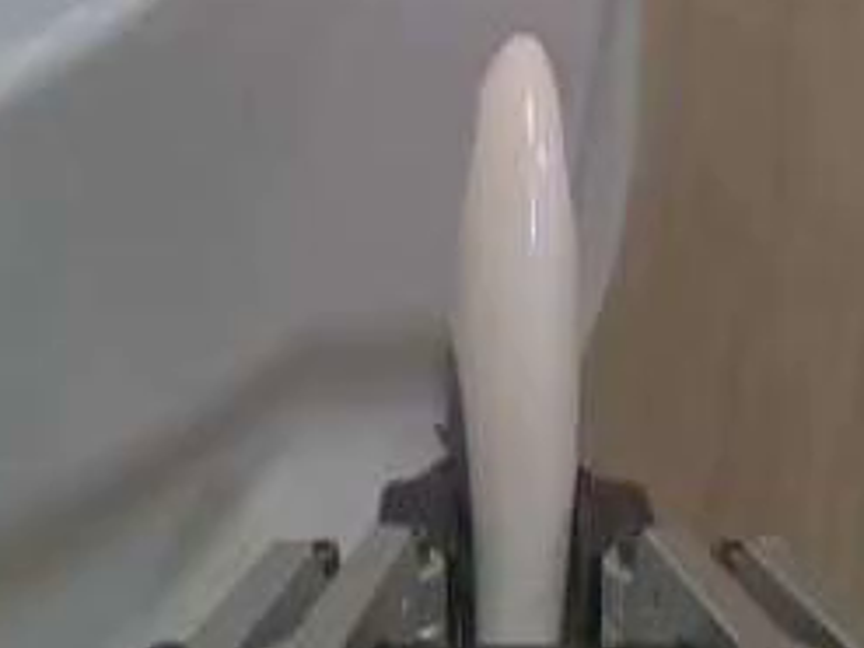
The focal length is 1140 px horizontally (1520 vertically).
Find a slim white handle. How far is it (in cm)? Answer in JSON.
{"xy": [515, 232], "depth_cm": 17.5}
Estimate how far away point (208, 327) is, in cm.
24.2
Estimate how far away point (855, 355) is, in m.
0.487
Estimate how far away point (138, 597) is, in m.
0.246
